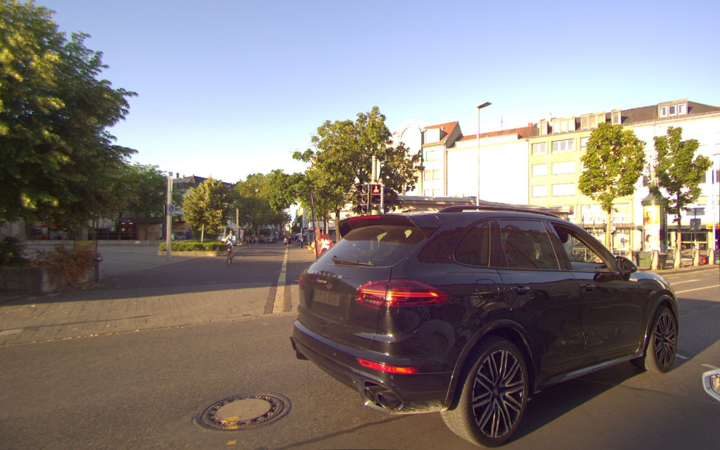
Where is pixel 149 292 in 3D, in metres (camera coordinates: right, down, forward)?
(-5.80, 1.70, 10.06)

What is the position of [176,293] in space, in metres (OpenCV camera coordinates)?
(-5.01, 1.71, 9.94)

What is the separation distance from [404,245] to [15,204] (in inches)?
433

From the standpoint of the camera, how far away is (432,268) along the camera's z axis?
8.33ft

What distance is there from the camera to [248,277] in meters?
13.8

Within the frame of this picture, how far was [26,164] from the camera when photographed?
9.03 metres

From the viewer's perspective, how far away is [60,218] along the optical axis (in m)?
9.77

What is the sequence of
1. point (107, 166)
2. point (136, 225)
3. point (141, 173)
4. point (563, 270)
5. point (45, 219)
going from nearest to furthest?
1. point (563, 270)
2. point (107, 166)
3. point (45, 219)
4. point (141, 173)
5. point (136, 225)

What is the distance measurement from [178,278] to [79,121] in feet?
19.2

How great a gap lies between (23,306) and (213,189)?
964 inches

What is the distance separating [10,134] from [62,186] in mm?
1458

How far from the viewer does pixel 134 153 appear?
12269 mm

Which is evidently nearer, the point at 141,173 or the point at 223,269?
the point at 223,269

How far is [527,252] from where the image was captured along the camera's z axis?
3025 mm

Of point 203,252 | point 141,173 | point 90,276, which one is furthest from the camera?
point 141,173

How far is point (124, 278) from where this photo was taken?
1309 centimetres

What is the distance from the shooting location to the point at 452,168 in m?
64.7

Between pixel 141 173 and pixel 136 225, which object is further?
pixel 136 225

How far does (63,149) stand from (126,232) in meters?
73.3

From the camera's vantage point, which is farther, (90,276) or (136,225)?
(136,225)

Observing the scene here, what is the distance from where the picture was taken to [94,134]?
11.4 metres

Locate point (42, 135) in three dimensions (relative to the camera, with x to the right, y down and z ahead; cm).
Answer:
(-738, -205, 852)

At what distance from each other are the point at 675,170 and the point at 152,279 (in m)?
28.6
